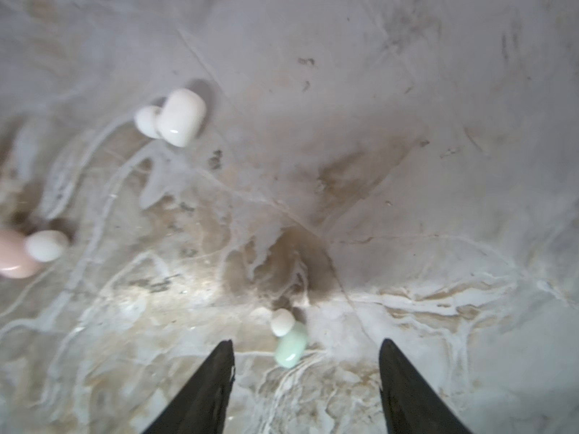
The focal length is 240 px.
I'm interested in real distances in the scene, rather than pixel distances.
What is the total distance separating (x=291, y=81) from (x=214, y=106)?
1.40 inches

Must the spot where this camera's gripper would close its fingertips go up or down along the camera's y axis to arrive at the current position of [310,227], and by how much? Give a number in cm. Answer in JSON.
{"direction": "up", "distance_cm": 4.5}

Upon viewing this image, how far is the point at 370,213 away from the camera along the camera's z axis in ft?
0.410

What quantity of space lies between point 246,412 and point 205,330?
0.184 ft

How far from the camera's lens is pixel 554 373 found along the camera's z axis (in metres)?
0.158

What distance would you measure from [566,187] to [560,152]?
21 millimetres

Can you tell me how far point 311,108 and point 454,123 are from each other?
0.242 feet

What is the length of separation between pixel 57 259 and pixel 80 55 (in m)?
0.084

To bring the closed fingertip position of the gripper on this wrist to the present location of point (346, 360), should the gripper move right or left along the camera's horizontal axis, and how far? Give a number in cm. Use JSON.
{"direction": "right", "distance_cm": 2.8}

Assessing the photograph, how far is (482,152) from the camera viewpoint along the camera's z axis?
4.78 inches

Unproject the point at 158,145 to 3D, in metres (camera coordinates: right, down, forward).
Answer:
(-0.058, -0.030, 0.112)

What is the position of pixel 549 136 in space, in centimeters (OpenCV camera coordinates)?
(14.3, -4.2, 12.2)

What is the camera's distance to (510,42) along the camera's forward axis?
11.0 cm

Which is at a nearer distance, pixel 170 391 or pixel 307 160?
pixel 307 160

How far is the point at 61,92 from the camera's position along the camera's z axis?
0.106 metres

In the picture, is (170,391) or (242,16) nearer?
(242,16)

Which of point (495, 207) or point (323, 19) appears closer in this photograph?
point (323, 19)

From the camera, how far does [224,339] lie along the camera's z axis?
13.4 cm

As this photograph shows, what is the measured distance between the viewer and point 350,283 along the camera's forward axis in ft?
0.434

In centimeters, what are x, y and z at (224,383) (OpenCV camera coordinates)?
(-2.2, 5.3, 8.5)

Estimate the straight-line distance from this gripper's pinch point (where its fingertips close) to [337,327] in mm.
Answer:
49

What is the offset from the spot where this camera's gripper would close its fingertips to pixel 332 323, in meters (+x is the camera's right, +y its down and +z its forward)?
(0.019, 0.007, 0.042)

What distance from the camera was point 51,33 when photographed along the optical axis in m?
0.101

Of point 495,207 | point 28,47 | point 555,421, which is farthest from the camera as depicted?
point 555,421

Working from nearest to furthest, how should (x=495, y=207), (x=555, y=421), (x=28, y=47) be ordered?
(x=28, y=47) → (x=495, y=207) → (x=555, y=421)

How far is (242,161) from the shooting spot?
0.116 m

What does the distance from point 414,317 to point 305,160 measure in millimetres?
108
